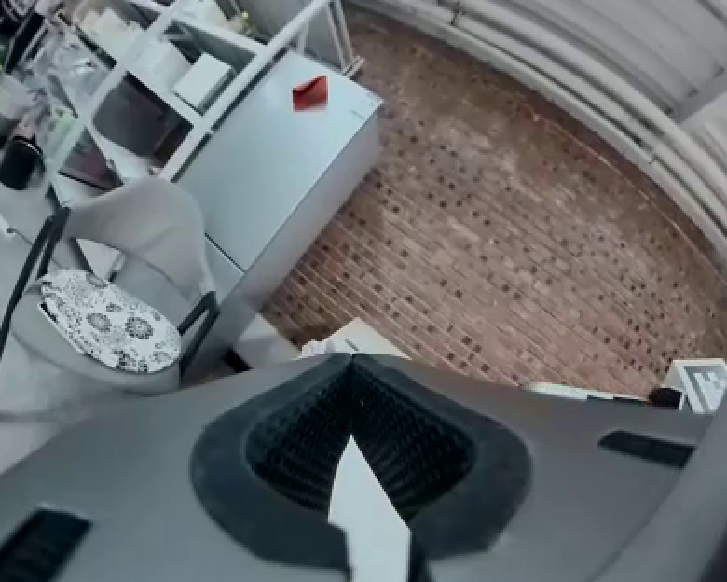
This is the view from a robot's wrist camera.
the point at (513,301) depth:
1541 millimeters
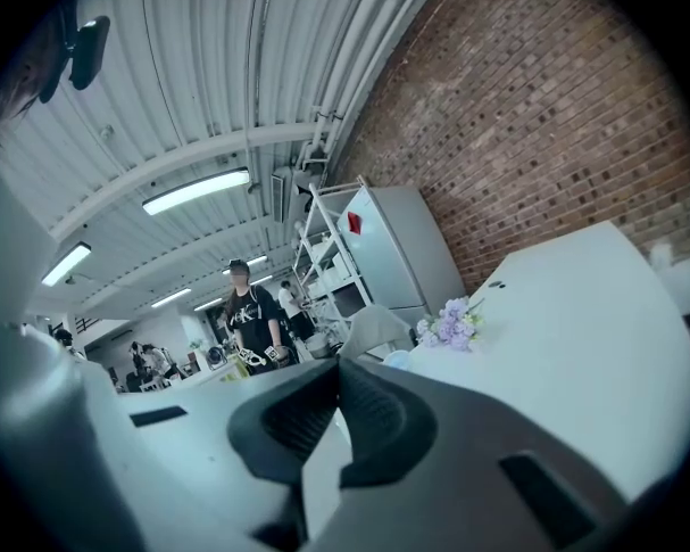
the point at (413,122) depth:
1084 millimeters
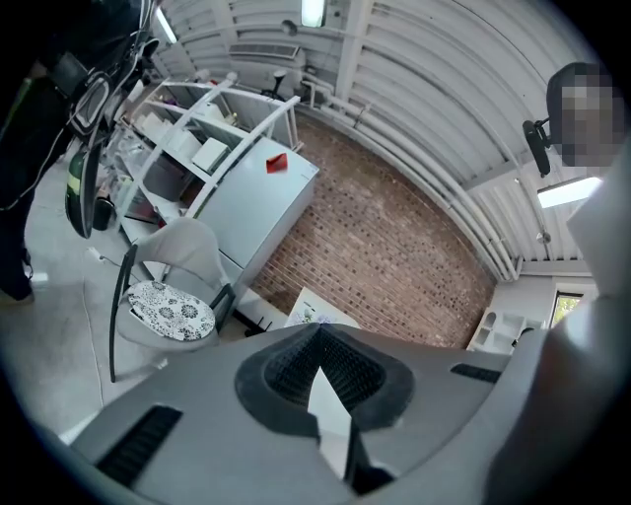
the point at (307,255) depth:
1584 millimeters
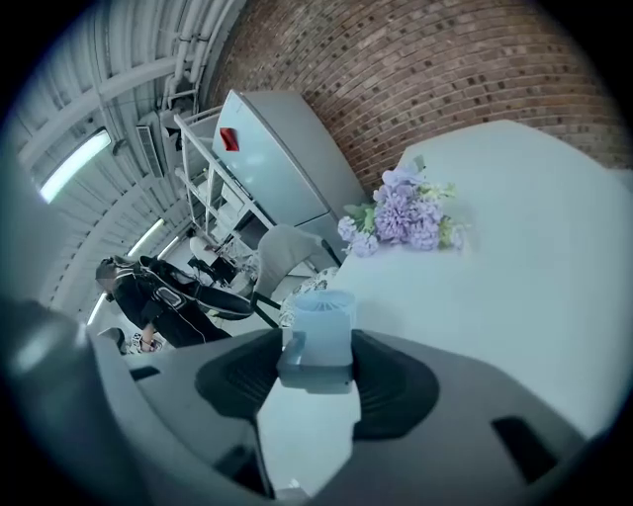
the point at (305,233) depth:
844 millimeters
